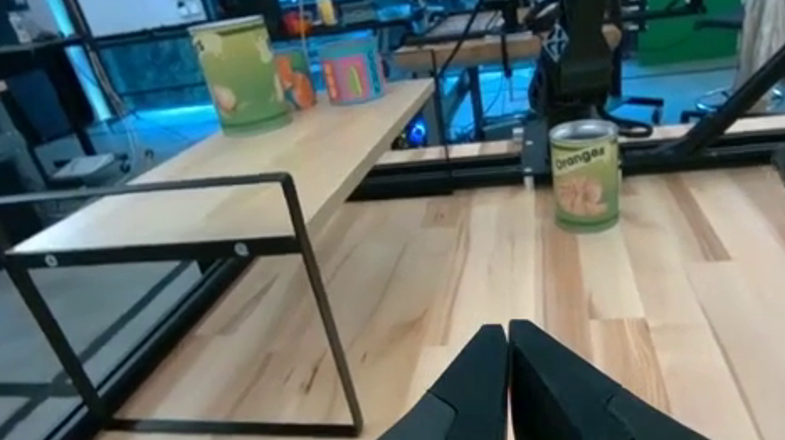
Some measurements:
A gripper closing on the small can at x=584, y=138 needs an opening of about 2.5 inches.
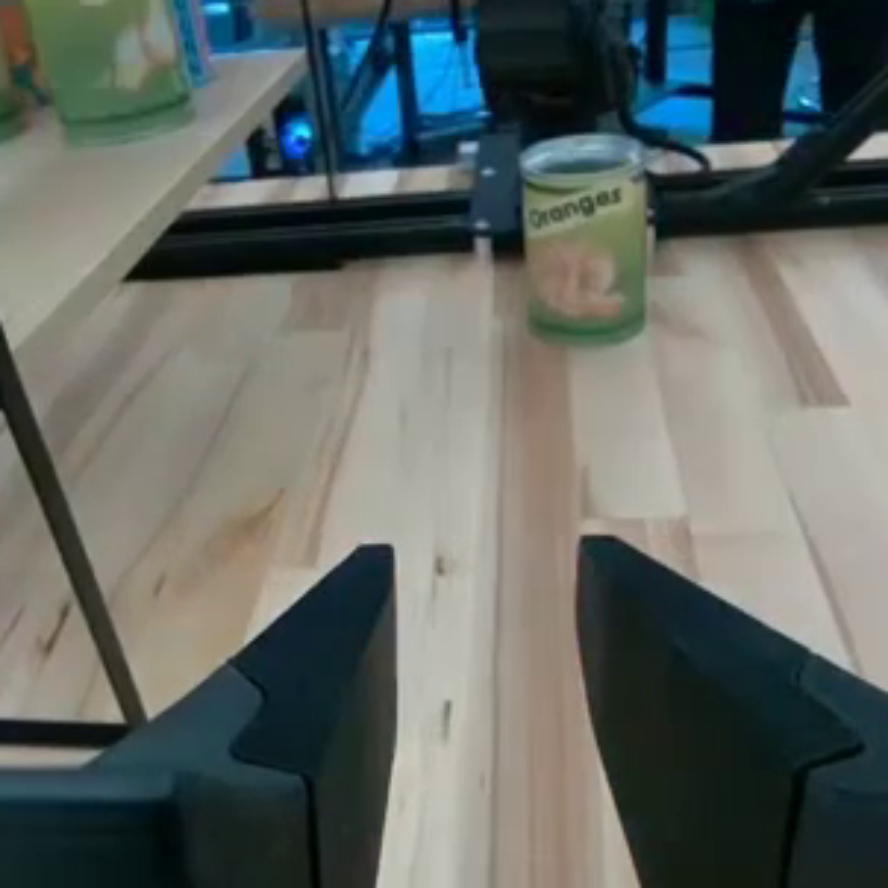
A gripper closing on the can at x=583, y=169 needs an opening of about 2.6 inches.
